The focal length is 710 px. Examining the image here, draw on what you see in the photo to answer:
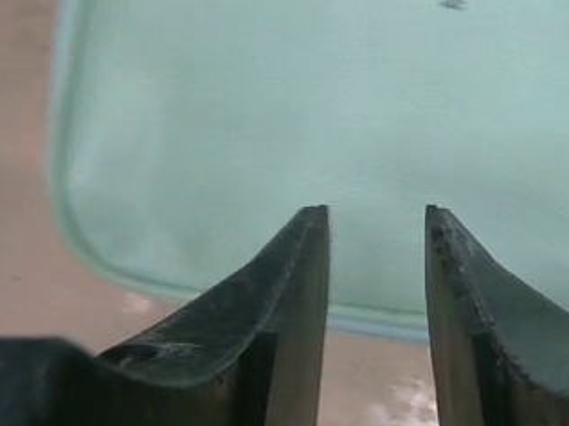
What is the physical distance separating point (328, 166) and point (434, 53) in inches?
1.91

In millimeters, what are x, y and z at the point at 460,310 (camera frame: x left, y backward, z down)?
(-22, -90, 12)

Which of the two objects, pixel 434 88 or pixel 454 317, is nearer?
pixel 454 317

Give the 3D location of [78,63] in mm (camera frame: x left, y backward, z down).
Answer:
(71, -254, -53)

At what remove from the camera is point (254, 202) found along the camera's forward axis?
23.4 cm

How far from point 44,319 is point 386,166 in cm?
22.2

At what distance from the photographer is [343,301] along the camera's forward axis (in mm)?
228

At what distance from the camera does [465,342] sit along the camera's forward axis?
81mm

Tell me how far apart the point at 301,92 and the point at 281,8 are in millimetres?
28

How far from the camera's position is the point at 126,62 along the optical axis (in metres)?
0.247

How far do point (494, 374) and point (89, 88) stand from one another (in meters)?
0.215

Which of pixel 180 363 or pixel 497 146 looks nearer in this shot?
pixel 180 363

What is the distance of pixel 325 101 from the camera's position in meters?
0.221

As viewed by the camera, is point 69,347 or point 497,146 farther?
point 497,146

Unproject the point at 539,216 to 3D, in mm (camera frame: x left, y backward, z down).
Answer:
(-76, -204, 1)

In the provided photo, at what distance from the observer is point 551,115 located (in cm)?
20.0

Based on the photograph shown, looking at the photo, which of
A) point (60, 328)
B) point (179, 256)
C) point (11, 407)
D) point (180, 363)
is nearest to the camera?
point (11, 407)

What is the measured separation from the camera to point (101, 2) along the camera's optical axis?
0.252m

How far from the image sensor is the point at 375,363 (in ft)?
1.051

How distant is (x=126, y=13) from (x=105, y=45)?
1.4 centimetres

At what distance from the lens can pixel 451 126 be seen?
20.9 centimetres

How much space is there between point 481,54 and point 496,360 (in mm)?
152

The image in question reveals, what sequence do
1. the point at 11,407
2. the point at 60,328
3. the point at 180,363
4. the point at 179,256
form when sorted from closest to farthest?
1. the point at 11,407
2. the point at 180,363
3. the point at 179,256
4. the point at 60,328
